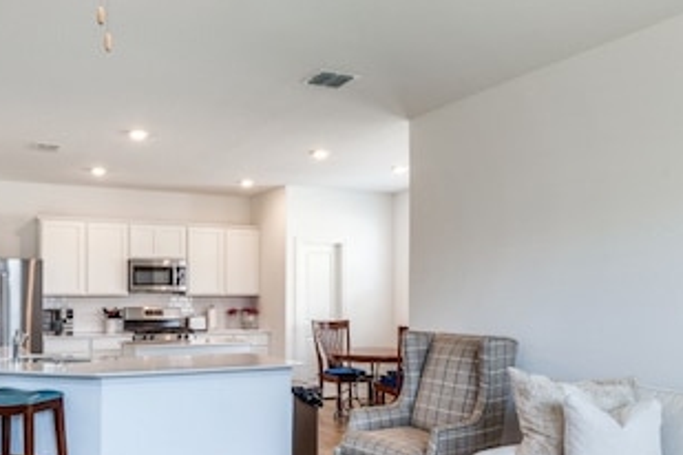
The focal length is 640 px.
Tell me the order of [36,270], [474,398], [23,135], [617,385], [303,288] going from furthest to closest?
1. [303,288]
2. [36,270]
3. [23,135]
4. [474,398]
5. [617,385]

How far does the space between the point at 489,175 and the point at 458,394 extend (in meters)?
1.48

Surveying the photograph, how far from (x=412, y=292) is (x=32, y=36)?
3131 mm

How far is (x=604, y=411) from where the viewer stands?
2.87 meters

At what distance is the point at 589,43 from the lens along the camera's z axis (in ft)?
12.4

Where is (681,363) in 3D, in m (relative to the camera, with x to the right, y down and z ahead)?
(1.64, 0.69, 3.33)

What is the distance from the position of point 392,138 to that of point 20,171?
3.83 m

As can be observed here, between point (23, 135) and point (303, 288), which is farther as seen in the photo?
point (303, 288)

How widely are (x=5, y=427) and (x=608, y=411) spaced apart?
10.5ft

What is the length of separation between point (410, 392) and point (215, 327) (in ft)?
13.9

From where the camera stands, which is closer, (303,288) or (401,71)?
(401,71)

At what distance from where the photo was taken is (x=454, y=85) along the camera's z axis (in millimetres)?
4372

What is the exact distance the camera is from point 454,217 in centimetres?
469

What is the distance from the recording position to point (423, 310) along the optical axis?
4.89 meters

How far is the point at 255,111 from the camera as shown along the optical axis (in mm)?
4752

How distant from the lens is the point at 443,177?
15.8 ft

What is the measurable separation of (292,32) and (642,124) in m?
1.86

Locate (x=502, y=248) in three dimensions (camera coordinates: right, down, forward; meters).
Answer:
(1.01, 0.16, 4.33)

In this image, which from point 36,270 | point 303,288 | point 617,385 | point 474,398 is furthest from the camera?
point 303,288

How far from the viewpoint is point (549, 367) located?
3.94m

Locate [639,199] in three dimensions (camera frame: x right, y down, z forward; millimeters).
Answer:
(1512, -114, 3613)

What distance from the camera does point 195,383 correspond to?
3.85 meters

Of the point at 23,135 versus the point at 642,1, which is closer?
the point at 642,1
